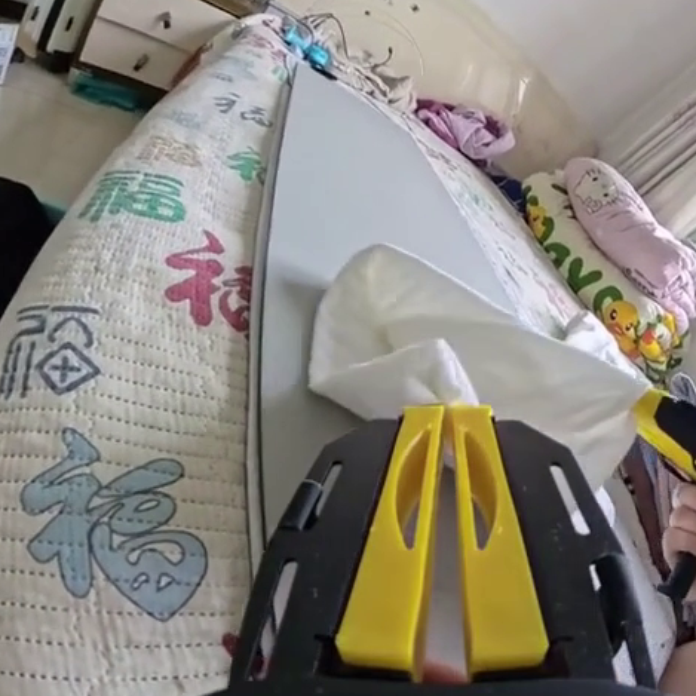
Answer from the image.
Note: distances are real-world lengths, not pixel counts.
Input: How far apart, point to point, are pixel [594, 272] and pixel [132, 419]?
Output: I'd say 1573 mm.
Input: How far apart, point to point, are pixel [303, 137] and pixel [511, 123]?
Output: I'd say 1937 mm.
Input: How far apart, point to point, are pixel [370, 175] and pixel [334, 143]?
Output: I'd say 100 mm.
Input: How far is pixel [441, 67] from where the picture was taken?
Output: Its depth is about 1809 mm.
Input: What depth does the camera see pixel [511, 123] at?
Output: 2054 mm or so.
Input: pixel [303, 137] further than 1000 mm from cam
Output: no
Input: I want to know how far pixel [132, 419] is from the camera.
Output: 211 mm from the camera.
